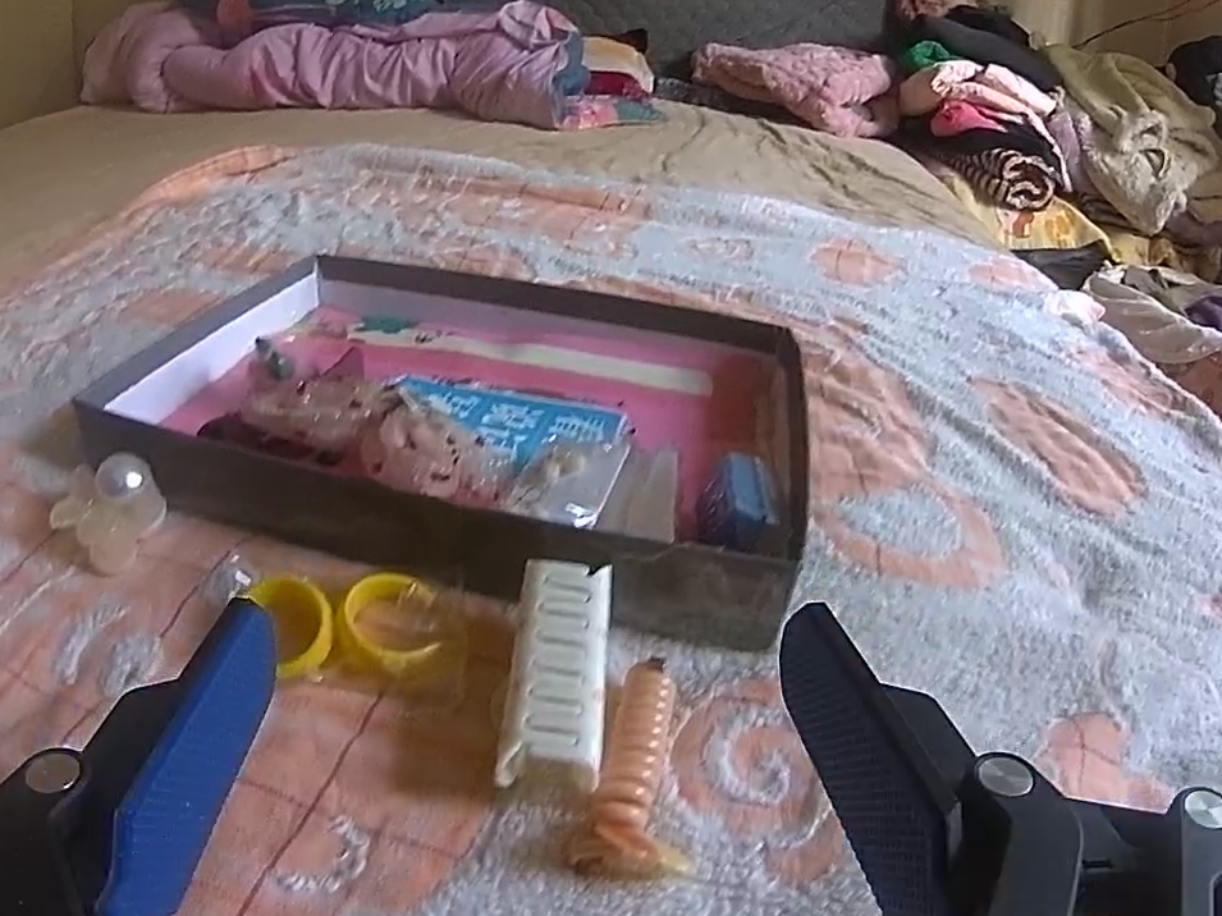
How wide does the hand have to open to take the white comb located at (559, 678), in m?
0.027 m.
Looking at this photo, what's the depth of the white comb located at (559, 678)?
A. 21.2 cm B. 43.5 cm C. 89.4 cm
A
